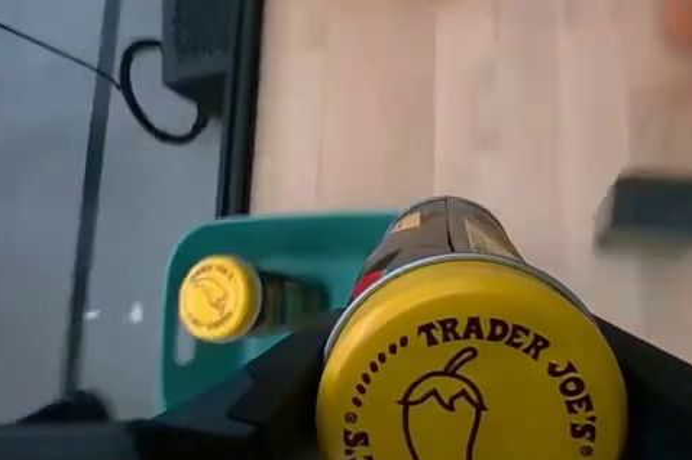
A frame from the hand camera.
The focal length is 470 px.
Prompt: the yellow-topped jar near (471, 401) less than 0.02 meters from the end effector fingertips
Reply YES or NO.
Response: NO

